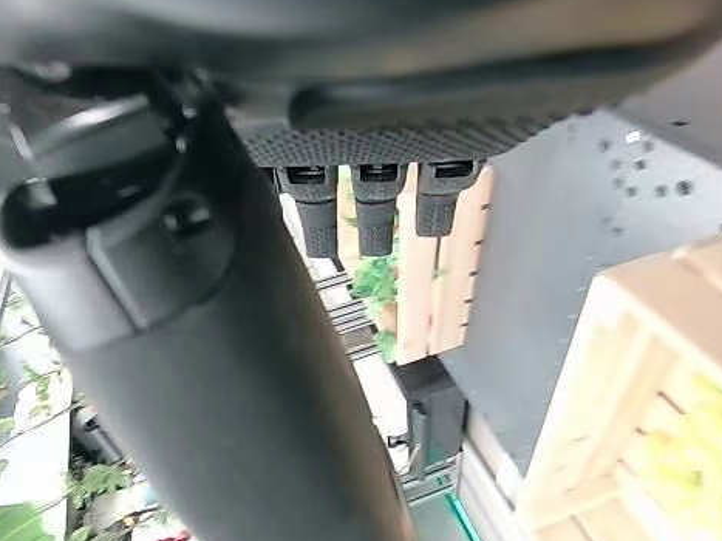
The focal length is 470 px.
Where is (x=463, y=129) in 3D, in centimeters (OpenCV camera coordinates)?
(1.5, -2.2, 7.5)

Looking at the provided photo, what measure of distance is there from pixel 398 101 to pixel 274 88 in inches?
0.55

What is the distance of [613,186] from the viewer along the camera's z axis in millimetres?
466

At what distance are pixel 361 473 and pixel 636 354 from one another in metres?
0.350

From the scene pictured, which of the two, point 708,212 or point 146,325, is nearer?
point 146,325

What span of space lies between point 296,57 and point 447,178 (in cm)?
9.7

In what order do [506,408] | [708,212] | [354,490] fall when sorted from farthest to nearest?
1. [506,408]
2. [708,212]
3. [354,490]

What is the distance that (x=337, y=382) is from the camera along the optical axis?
6.2 cm

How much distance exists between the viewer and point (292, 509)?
0.191ft

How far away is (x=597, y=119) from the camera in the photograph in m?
0.464

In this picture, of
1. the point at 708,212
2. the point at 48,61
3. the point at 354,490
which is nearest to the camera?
the point at 48,61

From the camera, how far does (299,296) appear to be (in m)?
0.057

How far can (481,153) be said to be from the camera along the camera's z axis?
88 millimetres

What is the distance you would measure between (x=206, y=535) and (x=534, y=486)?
474 millimetres

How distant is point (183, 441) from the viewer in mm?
51

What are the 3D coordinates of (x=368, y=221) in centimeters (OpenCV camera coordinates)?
(0.2, -1.7, 16.5)

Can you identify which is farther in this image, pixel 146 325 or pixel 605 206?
pixel 605 206

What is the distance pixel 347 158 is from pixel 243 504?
6.3cm

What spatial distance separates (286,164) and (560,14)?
0.187 ft

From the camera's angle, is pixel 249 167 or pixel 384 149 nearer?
pixel 249 167

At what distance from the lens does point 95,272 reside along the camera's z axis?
0.043 m

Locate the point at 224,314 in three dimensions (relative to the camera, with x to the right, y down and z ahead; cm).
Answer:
(-1.5, 0.5, 4.8)

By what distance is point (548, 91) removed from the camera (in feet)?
0.183
